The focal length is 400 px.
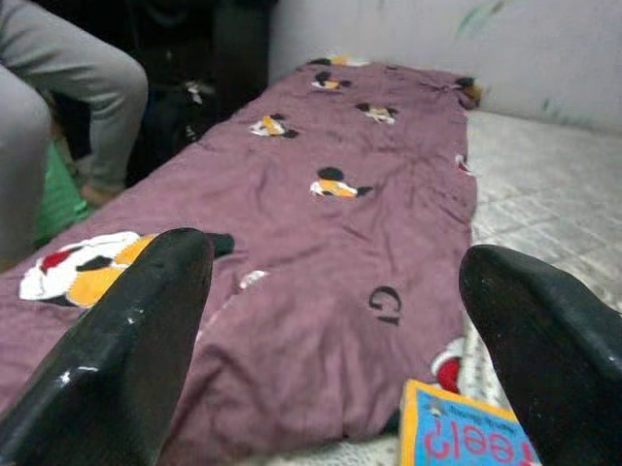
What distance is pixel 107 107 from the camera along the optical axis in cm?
94.5

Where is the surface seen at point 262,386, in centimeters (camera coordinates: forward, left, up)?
(34.6, 4.5, -13.5)

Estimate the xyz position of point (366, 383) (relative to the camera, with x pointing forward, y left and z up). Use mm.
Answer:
(393, -52, -151)

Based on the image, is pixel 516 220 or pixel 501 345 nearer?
pixel 501 345

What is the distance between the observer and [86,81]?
90.6cm

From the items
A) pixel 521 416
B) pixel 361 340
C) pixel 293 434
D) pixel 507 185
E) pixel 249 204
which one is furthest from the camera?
pixel 507 185

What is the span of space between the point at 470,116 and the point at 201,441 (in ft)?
4.04

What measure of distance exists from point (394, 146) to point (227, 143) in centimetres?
39.2

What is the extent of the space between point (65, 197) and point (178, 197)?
576mm

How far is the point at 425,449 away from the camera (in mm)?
362

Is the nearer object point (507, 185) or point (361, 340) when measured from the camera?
point (361, 340)

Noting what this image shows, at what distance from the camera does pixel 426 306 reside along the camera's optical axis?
50.4cm

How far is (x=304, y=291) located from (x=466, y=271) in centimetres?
33.2

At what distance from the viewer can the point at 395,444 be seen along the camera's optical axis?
382 mm

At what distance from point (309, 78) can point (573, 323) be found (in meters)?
1.32

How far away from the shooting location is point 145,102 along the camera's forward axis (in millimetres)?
1008

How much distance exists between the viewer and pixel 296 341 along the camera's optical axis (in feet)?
1.25

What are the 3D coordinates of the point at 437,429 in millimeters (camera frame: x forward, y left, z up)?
(381, -119, -191)

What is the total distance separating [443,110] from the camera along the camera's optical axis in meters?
1.20

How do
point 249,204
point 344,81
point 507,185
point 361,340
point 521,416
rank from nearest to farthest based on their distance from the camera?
point 521,416 < point 361,340 < point 249,204 < point 507,185 < point 344,81

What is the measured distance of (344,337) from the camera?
0.41 metres

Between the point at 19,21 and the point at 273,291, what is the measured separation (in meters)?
0.93

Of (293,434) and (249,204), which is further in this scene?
(249,204)
